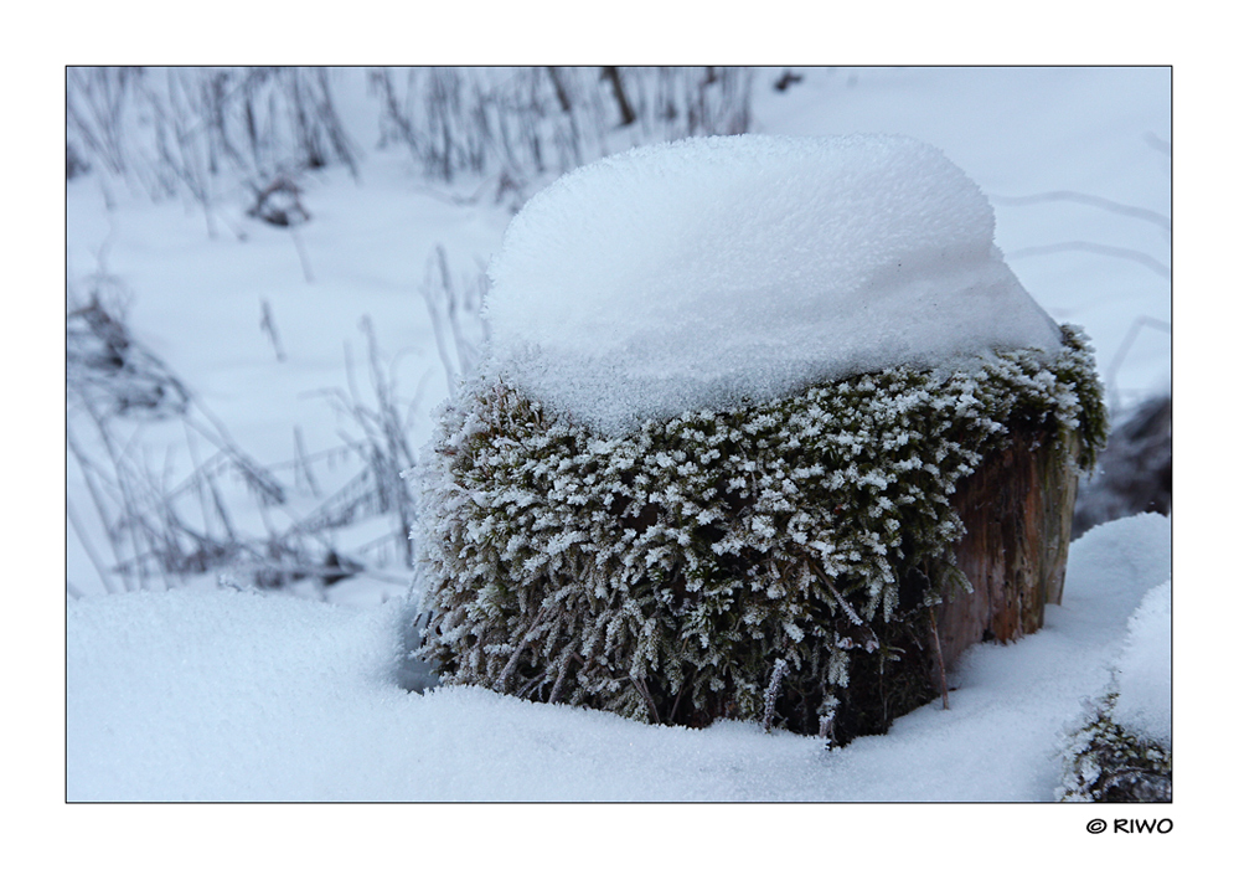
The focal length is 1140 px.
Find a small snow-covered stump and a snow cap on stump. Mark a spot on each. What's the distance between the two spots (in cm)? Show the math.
Small snow-covered stump: pixel (753, 438), depth ≈ 42.3 cm
Snow cap on stump: pixel (749, 274), depth ≈ 42.5 cm
Gap in the image plane ≈ 6.1 cm
Depth gap = 42.5 − 42.3 = 0.2 cm
Straight-line distance = √(gap in the image plane² + depth gap²) = √(6.1² + 0.2²) = 6.1 cm
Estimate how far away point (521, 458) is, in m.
0.44
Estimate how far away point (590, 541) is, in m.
0.43
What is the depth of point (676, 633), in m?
0.43
